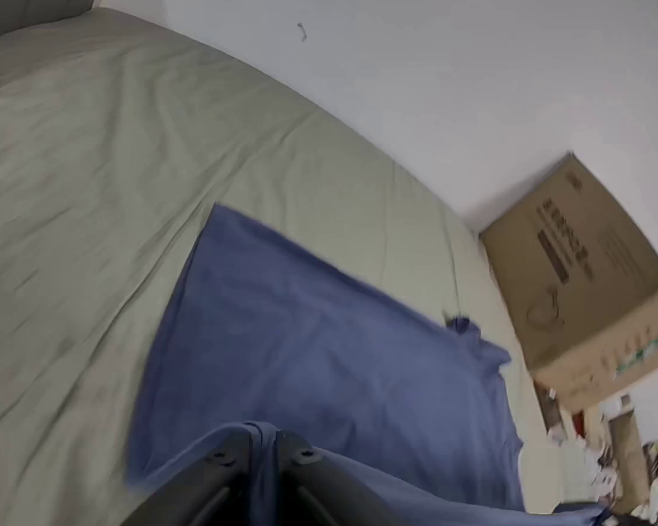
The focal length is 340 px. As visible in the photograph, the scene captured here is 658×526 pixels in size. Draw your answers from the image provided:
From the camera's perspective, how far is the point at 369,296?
48.2 cm

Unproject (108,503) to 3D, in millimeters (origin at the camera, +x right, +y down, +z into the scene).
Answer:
(-139, 160, 150)

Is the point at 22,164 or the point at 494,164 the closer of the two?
the point at 22,164

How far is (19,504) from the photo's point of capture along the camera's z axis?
10.8 centimetres

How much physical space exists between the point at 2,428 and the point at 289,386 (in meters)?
0.25

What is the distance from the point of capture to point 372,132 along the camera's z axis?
1.02 m

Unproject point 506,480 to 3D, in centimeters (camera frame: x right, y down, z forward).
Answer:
(33.3, 36.1, 46.5)

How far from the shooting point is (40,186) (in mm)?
250

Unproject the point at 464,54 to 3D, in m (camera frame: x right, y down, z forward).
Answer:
(0.419, -0.604, 0.838)

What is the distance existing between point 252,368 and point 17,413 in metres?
0.20

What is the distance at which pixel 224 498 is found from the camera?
0.07 meters

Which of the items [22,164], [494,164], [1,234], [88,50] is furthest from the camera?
[494,164]

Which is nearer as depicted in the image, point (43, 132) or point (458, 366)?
point (43, 132)

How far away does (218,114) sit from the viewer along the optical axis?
54.7cm

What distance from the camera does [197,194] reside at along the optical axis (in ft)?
1.27

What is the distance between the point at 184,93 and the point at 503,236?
1107 millimetres

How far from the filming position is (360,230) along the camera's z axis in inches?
23.23

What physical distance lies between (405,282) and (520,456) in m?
0.44

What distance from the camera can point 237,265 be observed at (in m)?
0.35

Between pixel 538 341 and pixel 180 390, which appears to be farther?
pixel 538 341

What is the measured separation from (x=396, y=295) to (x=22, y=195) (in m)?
0.52

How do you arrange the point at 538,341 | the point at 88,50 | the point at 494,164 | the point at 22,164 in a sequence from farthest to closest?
1. the point at 494,164
2. the point at 538,341
3. the point at 88,50
4. the point at 22,164

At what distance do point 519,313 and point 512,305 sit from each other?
42 millimetres
